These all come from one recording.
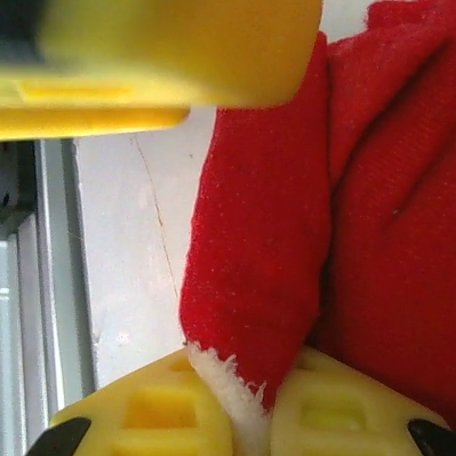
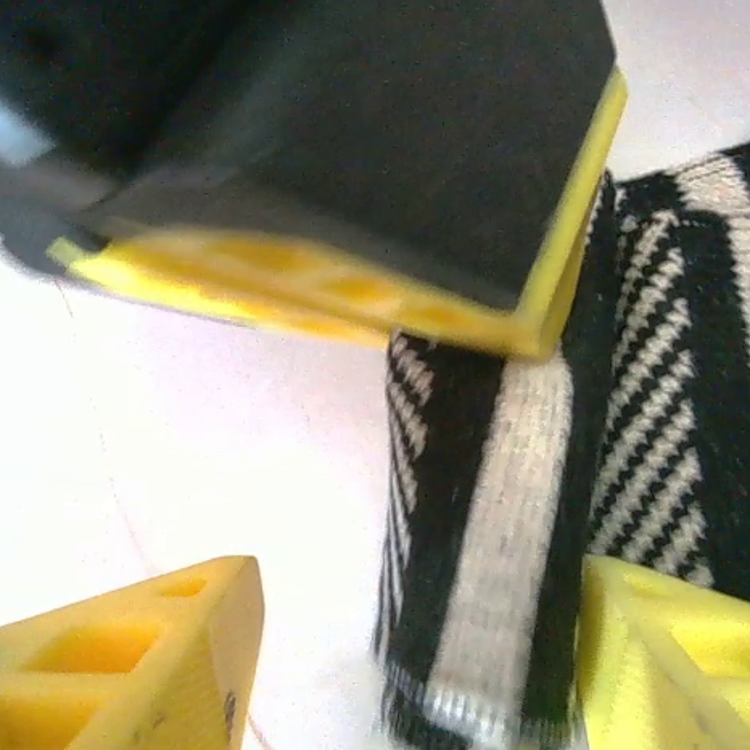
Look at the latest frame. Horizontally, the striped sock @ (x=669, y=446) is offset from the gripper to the right.
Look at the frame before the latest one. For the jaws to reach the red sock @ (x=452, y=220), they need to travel 1.3in right, 1.4in up and 0.1in back.
